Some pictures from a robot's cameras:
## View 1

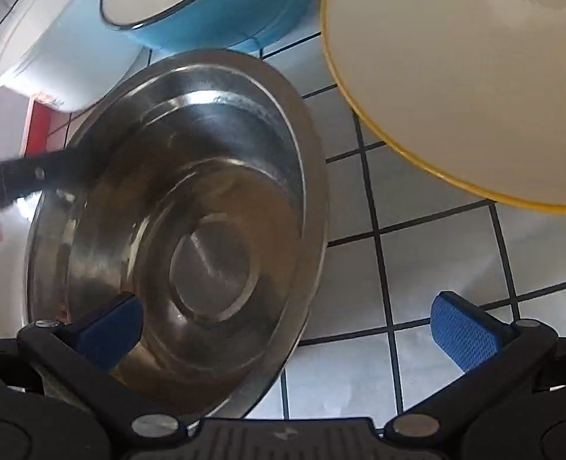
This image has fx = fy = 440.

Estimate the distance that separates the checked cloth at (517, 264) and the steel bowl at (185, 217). About 0.154 m.
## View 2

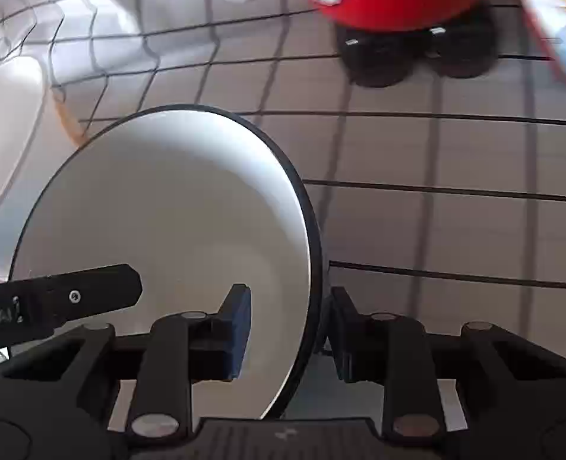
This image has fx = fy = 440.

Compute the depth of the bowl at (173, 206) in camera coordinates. Estimated at 0.169 m.
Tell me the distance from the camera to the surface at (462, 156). Maybe 0.191 m.
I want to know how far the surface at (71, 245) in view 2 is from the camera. About 0.166 m.
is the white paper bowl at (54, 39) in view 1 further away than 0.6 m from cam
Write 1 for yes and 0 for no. 0
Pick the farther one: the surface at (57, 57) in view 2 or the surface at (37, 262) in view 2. The surface at (57, 57) in view 2, by depth.
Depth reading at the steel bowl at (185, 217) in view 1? The depth is 0.218 m.
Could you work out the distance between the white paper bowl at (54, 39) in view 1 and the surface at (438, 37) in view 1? It comes to 0.232 m.
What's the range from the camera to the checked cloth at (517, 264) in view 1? The depth is 0.146 m.
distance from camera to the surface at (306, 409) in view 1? The camera is 0.172 m from the surface at (306, 409) in view 1.
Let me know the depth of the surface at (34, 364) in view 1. About 0.074 m.
